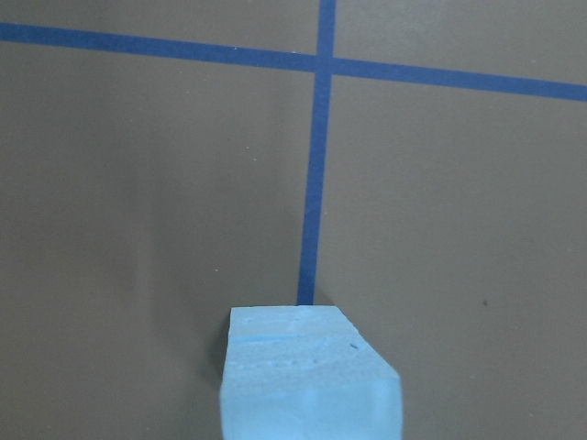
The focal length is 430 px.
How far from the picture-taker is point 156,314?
0.243 metres

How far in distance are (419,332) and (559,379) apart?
3.90 inches

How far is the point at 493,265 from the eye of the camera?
265 mm

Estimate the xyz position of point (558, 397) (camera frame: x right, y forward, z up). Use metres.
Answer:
(0.169, 0.271, -0.113)

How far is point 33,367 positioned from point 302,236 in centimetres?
16.7

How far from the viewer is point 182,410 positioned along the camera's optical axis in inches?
9.69

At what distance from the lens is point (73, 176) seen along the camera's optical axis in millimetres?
237

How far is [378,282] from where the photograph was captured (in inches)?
10.13

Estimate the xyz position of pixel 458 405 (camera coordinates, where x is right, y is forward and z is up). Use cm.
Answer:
(10.2, 26.4, -11.4)

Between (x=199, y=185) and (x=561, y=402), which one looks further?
(x=561, y=402)

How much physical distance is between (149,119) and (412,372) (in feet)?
0.709

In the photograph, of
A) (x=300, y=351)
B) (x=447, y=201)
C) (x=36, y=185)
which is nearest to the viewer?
(x=300, y=351)

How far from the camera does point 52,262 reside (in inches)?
9.32

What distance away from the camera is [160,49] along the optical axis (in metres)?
0.240

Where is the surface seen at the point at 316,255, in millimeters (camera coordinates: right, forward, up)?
(14, 253, -20)

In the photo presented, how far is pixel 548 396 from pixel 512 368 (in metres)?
0.032

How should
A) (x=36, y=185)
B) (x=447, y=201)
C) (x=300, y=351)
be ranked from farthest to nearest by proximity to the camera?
(x=447, y=201), (x=36, y=185), (x=300, y=351)

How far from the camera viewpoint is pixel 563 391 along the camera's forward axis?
0.271 meters

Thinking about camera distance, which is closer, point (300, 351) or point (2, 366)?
point (300, 351)

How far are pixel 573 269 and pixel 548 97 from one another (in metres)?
0.110

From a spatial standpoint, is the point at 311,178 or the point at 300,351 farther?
the point at 311,178

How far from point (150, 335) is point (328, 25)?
0.208m

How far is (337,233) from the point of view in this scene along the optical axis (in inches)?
10.00
